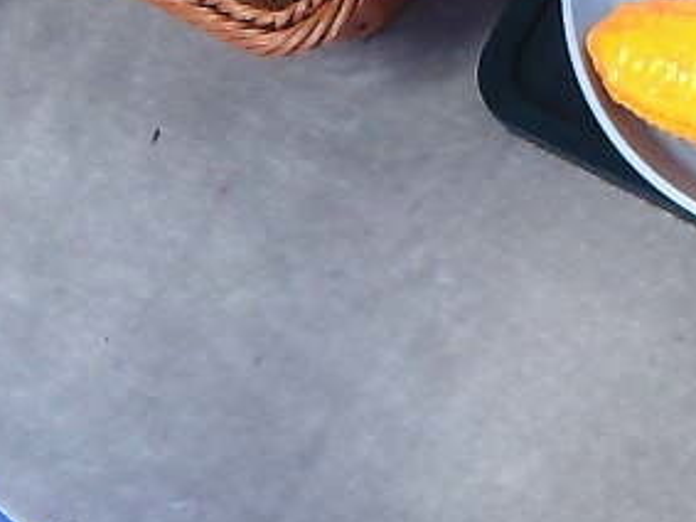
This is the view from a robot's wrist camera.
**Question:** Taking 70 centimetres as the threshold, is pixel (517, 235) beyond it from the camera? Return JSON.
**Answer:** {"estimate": false}

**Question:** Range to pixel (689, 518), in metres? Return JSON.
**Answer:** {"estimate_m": 0.316}

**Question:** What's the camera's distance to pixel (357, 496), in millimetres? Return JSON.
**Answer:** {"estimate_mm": 374}

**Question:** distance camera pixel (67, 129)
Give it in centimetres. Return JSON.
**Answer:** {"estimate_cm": 49.2}

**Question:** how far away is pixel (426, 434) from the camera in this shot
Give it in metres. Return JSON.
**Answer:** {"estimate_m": 0.368}

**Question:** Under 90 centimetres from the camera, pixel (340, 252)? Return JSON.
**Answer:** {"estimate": true}

